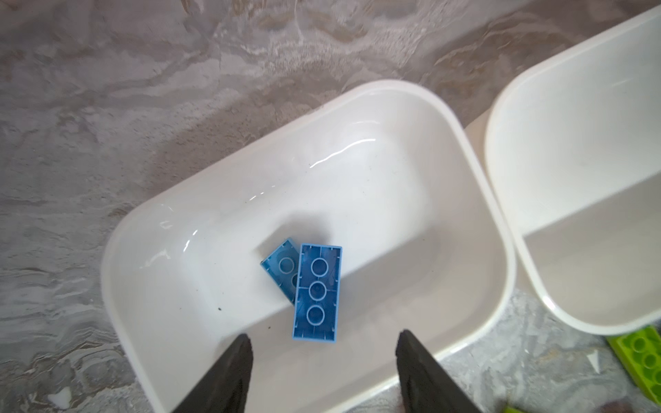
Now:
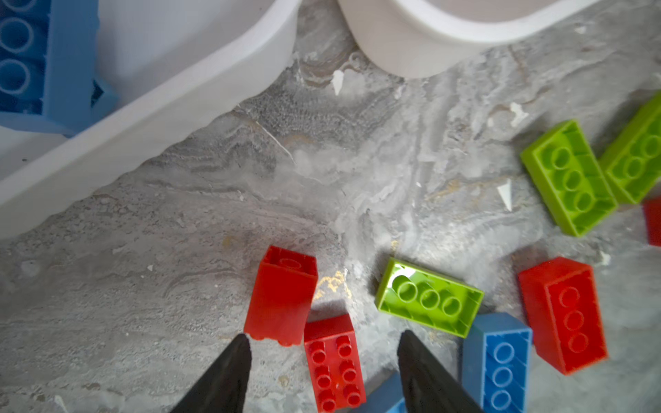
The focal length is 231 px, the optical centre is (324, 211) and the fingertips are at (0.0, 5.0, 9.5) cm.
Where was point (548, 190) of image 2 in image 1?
[629, 364]
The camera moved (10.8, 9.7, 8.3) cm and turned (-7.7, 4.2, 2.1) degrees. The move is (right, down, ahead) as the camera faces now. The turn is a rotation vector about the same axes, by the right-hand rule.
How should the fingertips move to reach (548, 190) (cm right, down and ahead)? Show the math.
In image 1: (629, 364)
Lens distortion: small, but non-square pixels can throw off triangulation
Depth: about 14.4 cm
Right of the camera = (x - centre x) * depth / focal length = (548 - 324) * 14.4 / 231 = 14.0 cm
Down from the camera = (y - centre y) * depth / focal length = (190 - 211) * 14.4 / 231 = -1.3 cm
Offset = (right, down, depth) - fingertips = (14.0, -1.3, 14.4) - (0.0, 5.0, 9.5) = (14.0, -6.3, 4.9) cm
Is that point where the fingertips would close? no
